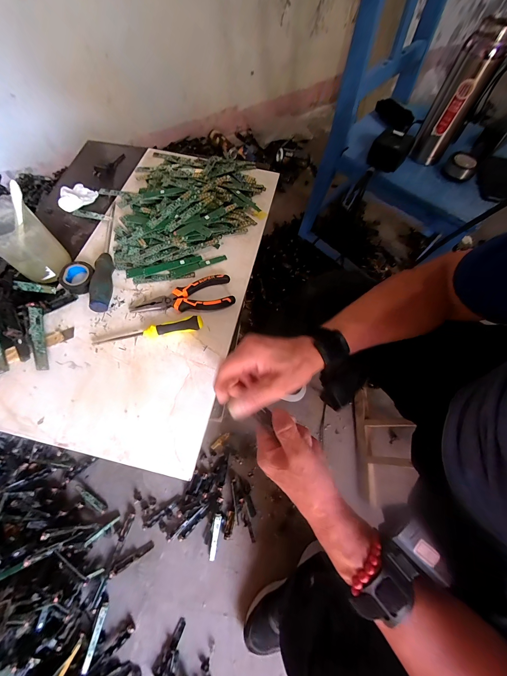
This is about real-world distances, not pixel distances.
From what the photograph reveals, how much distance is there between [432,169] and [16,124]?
1.254m

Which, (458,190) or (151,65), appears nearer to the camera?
(458,190)

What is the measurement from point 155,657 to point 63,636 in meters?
0.196

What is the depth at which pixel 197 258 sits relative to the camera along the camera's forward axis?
44.0cm

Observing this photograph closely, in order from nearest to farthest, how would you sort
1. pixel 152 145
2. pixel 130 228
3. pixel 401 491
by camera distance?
pixel 130 228, pixel 401 491, pixel 152 145

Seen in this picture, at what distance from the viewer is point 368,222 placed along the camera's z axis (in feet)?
3.192

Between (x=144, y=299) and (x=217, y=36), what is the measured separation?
101.0 cm

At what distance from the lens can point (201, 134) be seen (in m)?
1.102

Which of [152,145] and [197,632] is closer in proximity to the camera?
[197,632]

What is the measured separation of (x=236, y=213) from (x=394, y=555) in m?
0.516

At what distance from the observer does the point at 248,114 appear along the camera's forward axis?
104.9cm

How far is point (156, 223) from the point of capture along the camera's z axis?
436 mm

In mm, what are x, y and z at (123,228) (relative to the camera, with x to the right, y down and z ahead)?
(-231, -193, 454)

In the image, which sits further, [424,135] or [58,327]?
[424,135]

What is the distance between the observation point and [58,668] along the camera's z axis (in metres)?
0.503

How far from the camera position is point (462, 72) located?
43.4cm

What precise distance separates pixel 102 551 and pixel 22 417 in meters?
0.498

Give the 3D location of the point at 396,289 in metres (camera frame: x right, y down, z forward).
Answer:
(0.181, -0.061, 0.323)

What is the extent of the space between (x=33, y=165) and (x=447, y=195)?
1.323 meters

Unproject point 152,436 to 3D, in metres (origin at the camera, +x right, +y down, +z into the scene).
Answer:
(-0.128, 0.125, 0.325)

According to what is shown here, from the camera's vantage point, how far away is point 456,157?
519 millimetres

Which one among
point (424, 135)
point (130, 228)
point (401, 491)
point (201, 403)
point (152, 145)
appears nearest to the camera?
point (201, 403)

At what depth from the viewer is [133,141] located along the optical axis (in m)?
1.031
